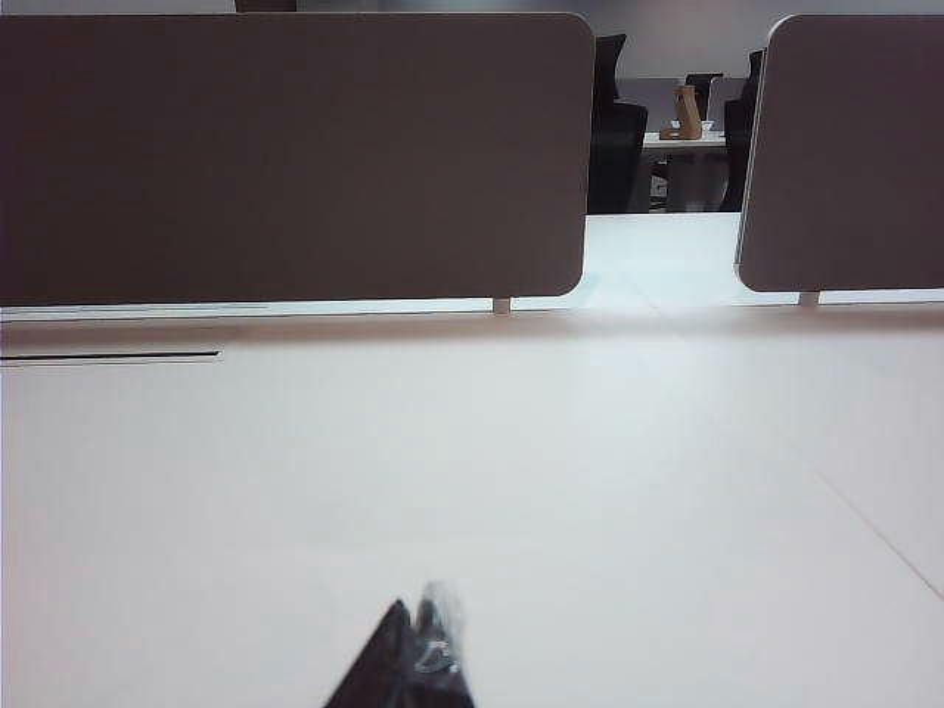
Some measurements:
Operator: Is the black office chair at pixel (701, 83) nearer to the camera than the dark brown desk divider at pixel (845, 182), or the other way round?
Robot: the dark brown desk divider
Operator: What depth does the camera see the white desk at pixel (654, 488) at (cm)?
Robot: 47.1 cm
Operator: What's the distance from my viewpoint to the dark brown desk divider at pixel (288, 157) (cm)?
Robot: 76.4 cm
